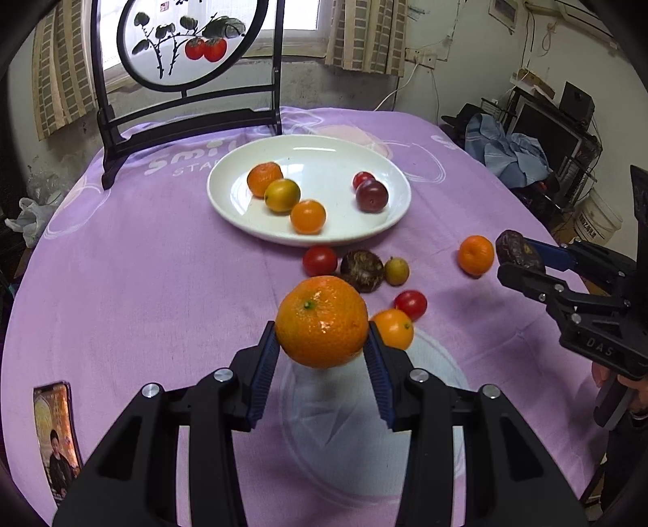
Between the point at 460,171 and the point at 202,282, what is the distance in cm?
47.2

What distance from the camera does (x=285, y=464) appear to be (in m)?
0.13

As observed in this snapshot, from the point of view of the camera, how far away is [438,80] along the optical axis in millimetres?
920

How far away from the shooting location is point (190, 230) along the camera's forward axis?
256 millimetres

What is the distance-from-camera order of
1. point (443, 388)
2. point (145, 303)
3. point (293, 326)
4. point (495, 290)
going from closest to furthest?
point (443, 388), point (293, 326), point (145, 303), point (495, 290)

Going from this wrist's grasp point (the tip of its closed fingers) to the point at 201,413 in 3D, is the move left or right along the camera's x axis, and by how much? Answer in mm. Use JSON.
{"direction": "left", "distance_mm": 34}

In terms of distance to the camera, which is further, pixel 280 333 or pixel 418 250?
pixel 418 250

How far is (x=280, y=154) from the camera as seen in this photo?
0.36m

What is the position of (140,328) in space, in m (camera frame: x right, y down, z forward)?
(-0.162, 0.056, 0.178)

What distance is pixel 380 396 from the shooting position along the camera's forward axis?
8.2 centimetres

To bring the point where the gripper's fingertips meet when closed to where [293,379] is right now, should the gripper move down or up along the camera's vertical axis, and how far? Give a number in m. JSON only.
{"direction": "down", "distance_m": 0.049}

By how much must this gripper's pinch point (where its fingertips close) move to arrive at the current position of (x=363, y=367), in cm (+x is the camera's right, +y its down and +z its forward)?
(3.5, 4.4, 5.2)

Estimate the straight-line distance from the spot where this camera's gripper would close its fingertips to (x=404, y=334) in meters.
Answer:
0.07

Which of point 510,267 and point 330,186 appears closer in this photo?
point 510,267

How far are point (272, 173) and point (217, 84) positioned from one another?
2.868 ft

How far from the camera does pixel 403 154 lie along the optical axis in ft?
1.35

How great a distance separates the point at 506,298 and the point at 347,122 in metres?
0.45

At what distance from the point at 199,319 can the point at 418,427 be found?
0.19m

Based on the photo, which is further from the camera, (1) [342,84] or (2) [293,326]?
(1) [342,84]

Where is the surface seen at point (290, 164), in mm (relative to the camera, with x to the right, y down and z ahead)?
(-45, -155, 355)

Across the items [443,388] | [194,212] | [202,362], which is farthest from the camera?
[194,212]

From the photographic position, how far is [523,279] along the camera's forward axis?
0.410ft

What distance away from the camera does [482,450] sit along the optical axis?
0.148 feet

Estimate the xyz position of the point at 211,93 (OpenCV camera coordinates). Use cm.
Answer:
(-19.3, -30.6, 33.2)

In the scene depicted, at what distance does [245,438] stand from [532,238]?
489mm

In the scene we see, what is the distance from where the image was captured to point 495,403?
0.184 ft

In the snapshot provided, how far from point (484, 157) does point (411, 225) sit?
893 mm
